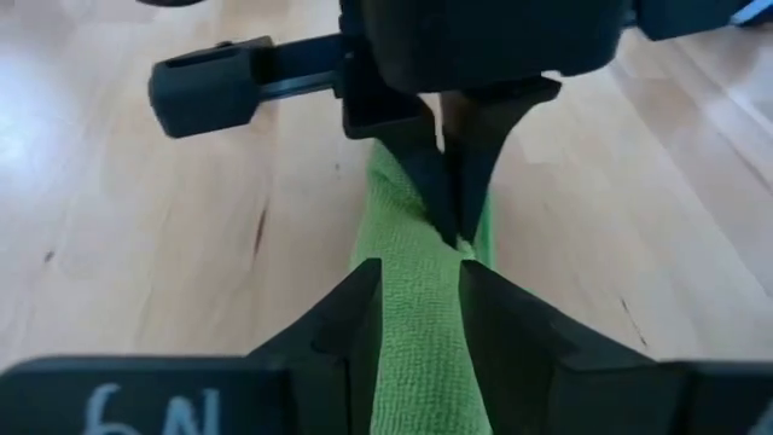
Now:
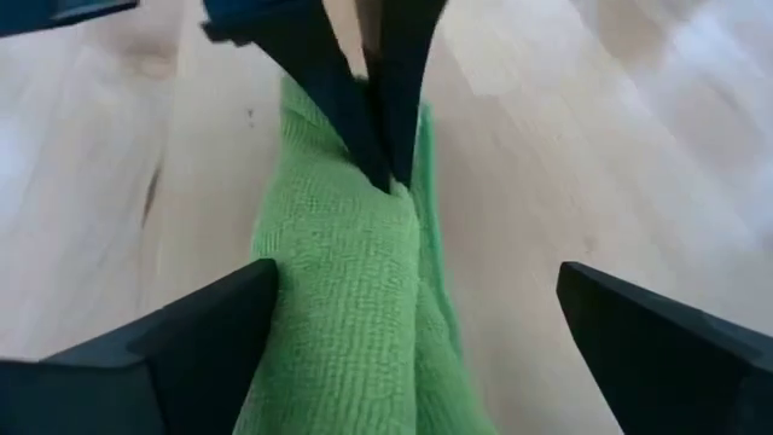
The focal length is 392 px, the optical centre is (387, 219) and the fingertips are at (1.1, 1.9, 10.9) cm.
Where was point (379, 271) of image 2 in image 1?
[458, 316]
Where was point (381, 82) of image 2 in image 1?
[463, 165]
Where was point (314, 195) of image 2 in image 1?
[404, 249]
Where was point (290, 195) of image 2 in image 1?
[384, 247]
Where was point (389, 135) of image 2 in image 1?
[463, 204]
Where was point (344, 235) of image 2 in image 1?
[431, 285]
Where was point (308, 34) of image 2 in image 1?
[415, 132]
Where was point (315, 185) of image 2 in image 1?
[404, 241]
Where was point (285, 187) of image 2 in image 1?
[378, 240]
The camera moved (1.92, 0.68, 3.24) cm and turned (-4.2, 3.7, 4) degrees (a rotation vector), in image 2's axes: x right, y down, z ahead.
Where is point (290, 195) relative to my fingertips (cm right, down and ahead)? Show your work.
In image 1: (384, 247)
Lens distortion: small
Without the rotation = (384, 247) rotated by (4.2, -3.7, -4) degrees = (360, 219)
Shift in x = 360 − 290 = 70 px
Pixels from centre = 360 − 387 = -27 px
Depth = (focal length × move right − pixels from centre × move ahead) ÷ shift = (392 × 1.92 − (-27) × 3.24) ÷ 70 = (752.64 − (-87.48)) ÷ 70 = 840.12 ÷ 70 = 12.0 cm
Right of the camera = (x − centre x) × depth ÷ focal length = (290 − 387) × 12.0 ÷ 392 = -3.0 cm
Down from the camera = (y − centre y) × depth ÷ focal length = (195 − 219) × 12.0 ÷ 392 = -0.7 cm
Offset = (right, down, depth) − fingertips = (-3.0, -0.7, 12.0) − (1.1, 1.9, 10.9) = (-4.1, -2.6, 1.1) cm
Between the fingers? no
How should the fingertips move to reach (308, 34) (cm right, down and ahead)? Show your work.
In image 1: (415, 132)
Lens distortion: small
Without the rotation = (415, 132) rotated by (4.2, -3.7, -4) degrees = (383, 101)
Shift in x = 383 − 308 = 75 px
Pixels from centre = 383 − 387 = -4 px
Depth = (focal length × move right − pixels from centre × move ahead) ÷ shift = (392 × 1.92 − (-4) × 3.24) ÷ 75 = (752.64 − (-12.96)) ÷ 75 = 765.6 ÷ 75 = 10.2 cm
Right of the camera = (x − centre x) × depth ÷ focal length = (308 − 387) × 10.2 ÷ 392 = -2.1 cm
Down from the camera = (y − centre y) × depth ÷ focal length = (34 − 219) × 10.2 ÷ 392 = -4.8 cm
Offset = (right, down, depth) − fingertips = (-2.1, -4.8, 10.2) − (1.1, 1.9, 10.9) = (-3.2, -6.7, -0.7) cm
Between the fingers? no
